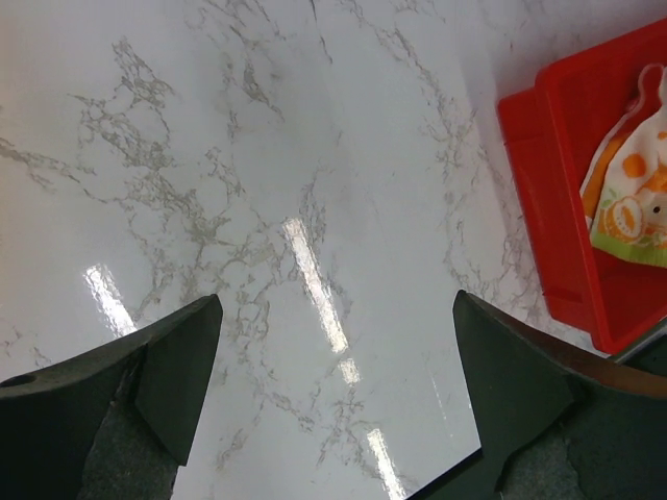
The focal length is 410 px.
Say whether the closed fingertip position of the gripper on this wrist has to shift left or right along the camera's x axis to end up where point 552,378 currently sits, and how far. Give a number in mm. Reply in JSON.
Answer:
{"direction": "right", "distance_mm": 44}

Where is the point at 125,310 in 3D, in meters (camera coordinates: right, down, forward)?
(-0.162, 0.045, 0.307)

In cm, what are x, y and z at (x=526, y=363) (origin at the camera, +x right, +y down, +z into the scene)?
(4.2, 2.5, 9.2)

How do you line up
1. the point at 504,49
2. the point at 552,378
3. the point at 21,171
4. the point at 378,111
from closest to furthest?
the point at 552,378 < the point at 21,171 < the point at 378,111 < the point at 504,49

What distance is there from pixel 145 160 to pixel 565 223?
37.2cm

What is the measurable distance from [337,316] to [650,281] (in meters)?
0.378

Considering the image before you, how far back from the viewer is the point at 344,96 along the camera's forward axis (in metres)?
0.355

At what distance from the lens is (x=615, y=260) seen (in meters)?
0.505

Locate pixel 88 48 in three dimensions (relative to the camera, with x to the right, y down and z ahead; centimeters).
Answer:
(-17.5, -14.1, 28.1)

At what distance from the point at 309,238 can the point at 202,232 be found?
8.8 cm

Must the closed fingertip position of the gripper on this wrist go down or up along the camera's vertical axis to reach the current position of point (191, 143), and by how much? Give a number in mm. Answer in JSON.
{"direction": "up", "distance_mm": 102}

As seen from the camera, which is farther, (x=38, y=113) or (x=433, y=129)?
(x=433, y=129)

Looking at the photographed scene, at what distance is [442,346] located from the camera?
1.388 feet

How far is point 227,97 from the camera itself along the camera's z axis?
0.319 metres

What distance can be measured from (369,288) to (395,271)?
0.031 m

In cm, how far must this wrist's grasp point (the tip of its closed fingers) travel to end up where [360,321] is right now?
23.9

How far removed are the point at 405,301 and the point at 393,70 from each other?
0.217 meters

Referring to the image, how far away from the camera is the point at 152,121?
0.301m

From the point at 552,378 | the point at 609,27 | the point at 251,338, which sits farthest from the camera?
the point at 609,27

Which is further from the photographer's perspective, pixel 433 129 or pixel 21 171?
pixel 433 129

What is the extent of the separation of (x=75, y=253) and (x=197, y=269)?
0.085 m

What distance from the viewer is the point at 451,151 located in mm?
403

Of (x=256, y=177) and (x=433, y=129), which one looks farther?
(x=433, y=129)

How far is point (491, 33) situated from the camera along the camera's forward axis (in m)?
0.408

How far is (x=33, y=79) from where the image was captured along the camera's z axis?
27.1cm

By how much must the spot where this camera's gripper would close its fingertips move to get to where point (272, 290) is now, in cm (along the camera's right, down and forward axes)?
(-5.5, 1.4, 19.9)

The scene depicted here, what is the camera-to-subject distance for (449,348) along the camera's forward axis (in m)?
0.427
